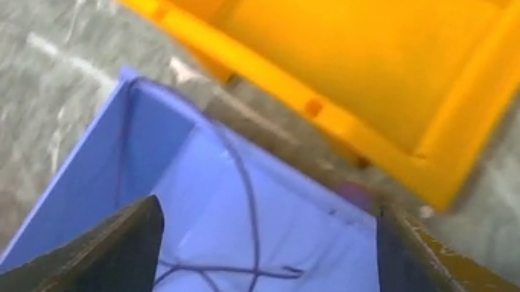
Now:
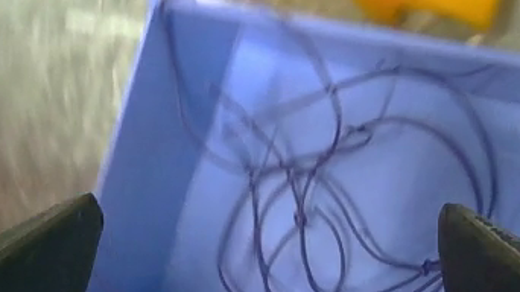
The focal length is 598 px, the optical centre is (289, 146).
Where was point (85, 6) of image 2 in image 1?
[53, 33]
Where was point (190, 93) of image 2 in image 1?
[133, 169]
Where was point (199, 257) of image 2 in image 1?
out of view
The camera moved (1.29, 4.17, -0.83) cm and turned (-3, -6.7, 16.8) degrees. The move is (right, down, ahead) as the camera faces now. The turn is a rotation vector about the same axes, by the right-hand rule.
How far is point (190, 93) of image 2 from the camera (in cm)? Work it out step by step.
Same point in image 1: (133, 169)
Lens distortion: small
Corrected for the turn = (133, 169) rotated by (3, 6.7, -16.8) degrees = (213, 171)
Disparity in y = 171 − 93 = 78 px
Pixels from centre = 171 − 146 = 25 px
Depth = (focal length × move down − pixels from centre × move ahead) / disparity = (598 × 4.17 − 25 × (-0.83)) / 78 = (2493.66 − (-20.75)) / 78 = 2514.41 / 78 = 32.2 cm
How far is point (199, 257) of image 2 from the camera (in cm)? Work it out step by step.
Same point in image 1: out of view, so can't triangulate
Depth by eye ≈ 33.6 cm
